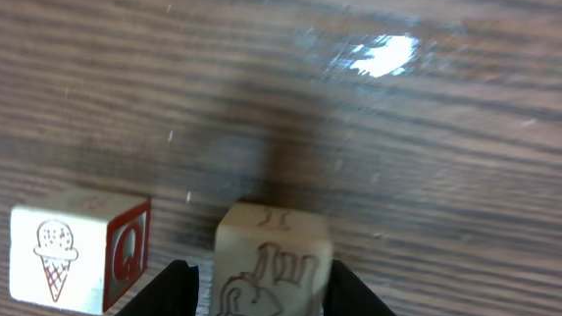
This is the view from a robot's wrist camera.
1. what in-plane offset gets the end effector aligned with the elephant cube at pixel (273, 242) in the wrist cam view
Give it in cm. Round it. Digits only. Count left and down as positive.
-1, -2
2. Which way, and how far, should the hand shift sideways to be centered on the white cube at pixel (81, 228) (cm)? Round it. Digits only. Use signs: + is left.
5
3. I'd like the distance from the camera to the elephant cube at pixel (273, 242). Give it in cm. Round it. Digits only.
8
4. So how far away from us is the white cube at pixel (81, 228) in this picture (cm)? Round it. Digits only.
9
